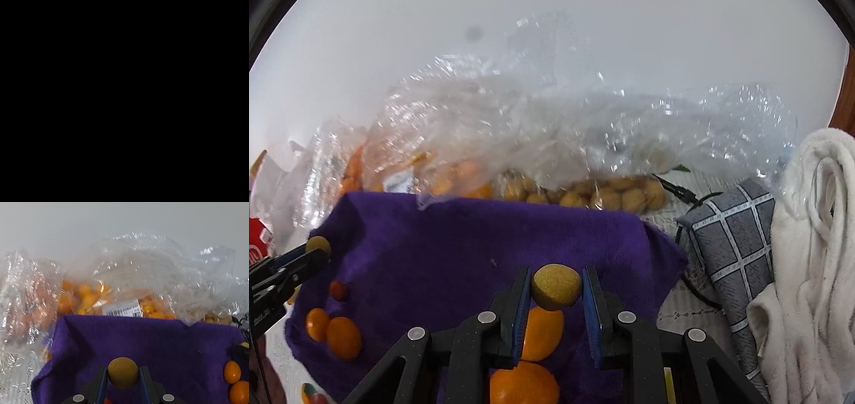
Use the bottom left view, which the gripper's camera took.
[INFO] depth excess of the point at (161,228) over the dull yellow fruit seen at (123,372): 13 cm
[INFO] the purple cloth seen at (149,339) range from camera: 21 cm
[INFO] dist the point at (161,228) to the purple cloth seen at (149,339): 19 cm
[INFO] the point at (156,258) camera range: 23 cm
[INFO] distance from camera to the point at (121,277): 21 cm
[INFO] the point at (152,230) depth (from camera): 23 cm
